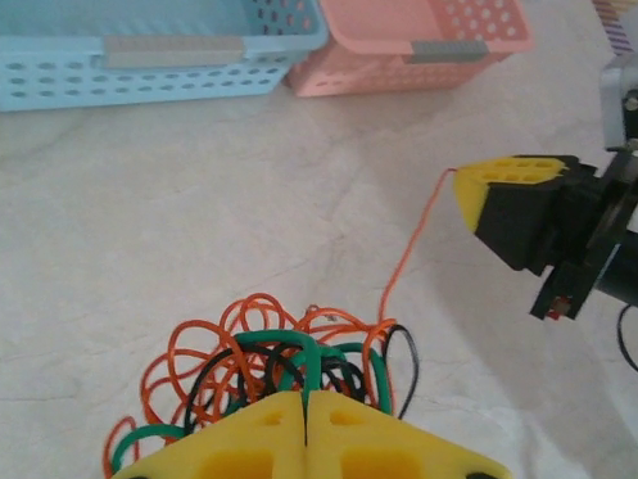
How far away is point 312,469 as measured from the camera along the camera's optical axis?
65 millimetres

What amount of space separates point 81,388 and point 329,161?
23.7 cm

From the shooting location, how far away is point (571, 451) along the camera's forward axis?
1.393 feet

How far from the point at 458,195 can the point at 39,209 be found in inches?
10.09

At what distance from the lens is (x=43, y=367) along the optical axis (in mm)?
274

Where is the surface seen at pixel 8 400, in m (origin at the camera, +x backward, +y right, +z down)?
(-0.263, -0.166, 0.086)

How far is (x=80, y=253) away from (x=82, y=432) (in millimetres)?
102

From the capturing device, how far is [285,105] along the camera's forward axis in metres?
0.398

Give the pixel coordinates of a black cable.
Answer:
(416, 361)

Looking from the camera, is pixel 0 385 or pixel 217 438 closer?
pixel 217 438

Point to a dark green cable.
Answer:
(312, 361)

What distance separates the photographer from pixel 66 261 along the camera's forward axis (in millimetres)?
295

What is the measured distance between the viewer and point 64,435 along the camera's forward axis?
0.270 metres

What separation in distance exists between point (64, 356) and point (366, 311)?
20.4cm

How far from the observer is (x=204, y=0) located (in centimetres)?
38.8

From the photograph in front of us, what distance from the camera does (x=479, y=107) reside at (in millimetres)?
501

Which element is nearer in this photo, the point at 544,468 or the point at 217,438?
the point at 217,438

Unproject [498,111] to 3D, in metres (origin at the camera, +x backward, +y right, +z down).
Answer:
(-0.512, 0.181, -0.130)

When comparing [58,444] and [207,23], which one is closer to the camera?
[58,444]
